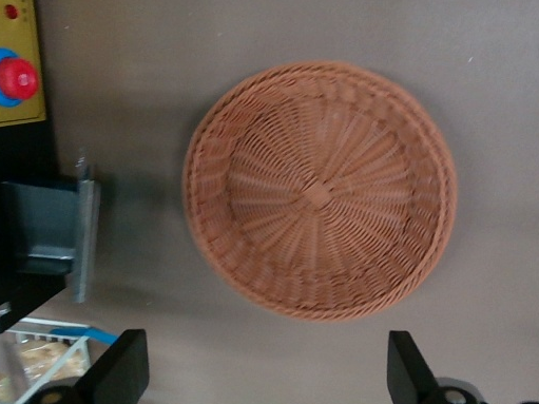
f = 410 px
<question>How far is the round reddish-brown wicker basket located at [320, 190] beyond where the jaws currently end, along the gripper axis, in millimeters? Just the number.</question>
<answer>317</answer>
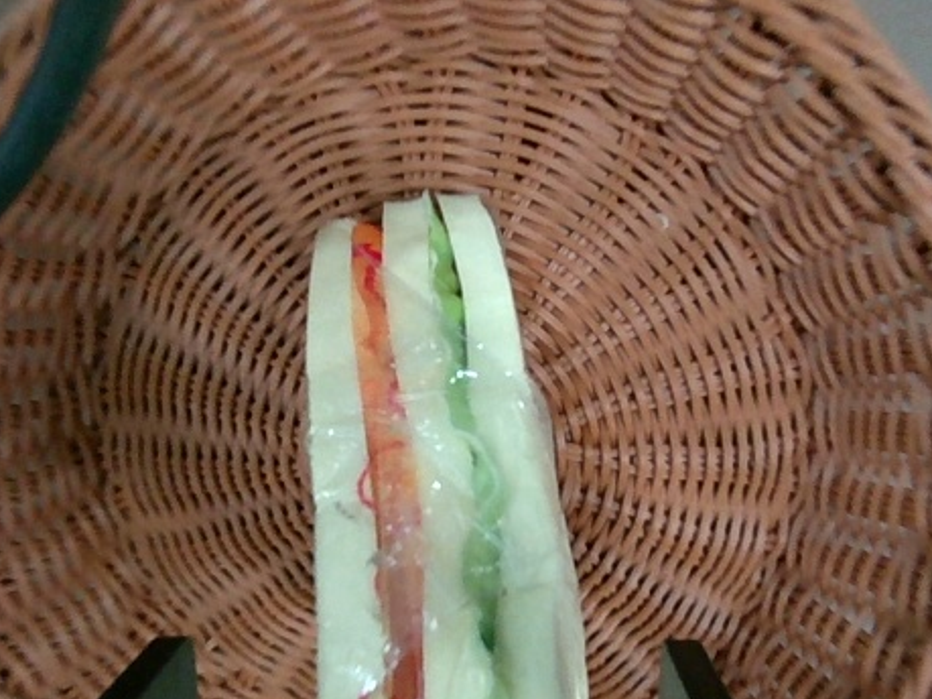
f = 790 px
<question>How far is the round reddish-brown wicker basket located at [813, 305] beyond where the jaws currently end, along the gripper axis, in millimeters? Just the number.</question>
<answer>60</answer>
